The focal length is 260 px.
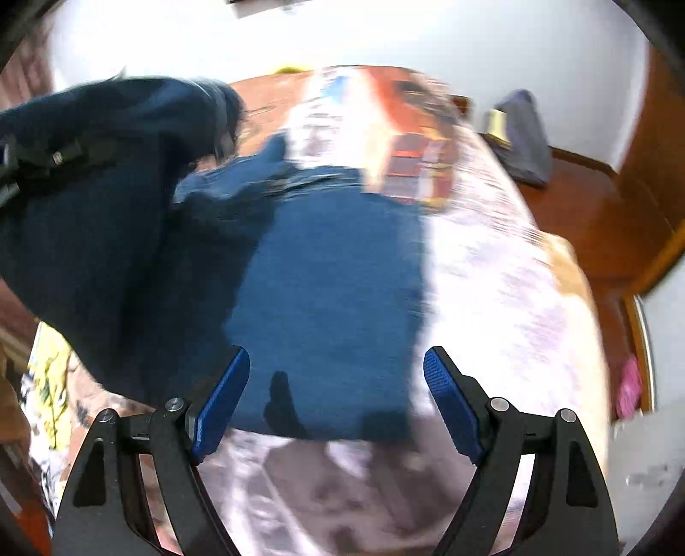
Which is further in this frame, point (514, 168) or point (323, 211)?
point (514, 168)

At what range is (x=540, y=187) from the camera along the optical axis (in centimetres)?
96.0

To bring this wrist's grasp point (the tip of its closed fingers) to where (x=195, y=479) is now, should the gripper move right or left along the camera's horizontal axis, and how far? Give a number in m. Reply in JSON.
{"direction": "left", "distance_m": 0.035}

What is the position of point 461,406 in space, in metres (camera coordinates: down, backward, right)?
(0.041, -0.073, 0.042)

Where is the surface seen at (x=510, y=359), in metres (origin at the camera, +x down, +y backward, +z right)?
(0.058, -0.161, 0.132)

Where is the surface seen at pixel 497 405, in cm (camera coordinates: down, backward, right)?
(3.9, -6.7, 5.2)

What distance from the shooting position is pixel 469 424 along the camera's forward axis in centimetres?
6.6

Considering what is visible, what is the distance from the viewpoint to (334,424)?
0.152m

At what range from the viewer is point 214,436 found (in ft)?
0.224

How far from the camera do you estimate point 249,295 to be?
0.647ft

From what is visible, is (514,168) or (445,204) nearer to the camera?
(445,204)

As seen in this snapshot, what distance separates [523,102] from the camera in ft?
2.546

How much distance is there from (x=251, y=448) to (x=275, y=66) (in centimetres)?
147.5

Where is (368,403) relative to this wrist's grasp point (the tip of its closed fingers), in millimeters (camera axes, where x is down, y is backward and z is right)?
(40, -27, 21)

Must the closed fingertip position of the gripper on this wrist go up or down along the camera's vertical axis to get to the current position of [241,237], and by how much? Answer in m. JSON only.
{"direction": "up", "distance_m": 0.078}

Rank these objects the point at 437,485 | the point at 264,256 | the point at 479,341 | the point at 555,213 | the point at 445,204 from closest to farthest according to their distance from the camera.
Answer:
the point at 437,485 < the point at 479,341 < the point at 264,256 < the point at 445,204 < the point at 555,213

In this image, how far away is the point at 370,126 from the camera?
399 mm

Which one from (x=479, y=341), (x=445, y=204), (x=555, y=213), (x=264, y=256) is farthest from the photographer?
(x=555, y=213)

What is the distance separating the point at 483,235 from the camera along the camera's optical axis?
0.238 metres

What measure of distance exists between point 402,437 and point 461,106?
79.1cm

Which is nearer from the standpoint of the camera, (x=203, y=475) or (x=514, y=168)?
(x=203, y=475)

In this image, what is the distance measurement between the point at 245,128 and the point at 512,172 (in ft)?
3.914

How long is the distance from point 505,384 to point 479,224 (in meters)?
0.173

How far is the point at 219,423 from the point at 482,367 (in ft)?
0.560

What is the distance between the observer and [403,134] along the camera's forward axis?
0.398 meters

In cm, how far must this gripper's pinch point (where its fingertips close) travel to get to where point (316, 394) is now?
4.9

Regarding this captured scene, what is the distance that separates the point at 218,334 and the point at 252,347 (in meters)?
0.029
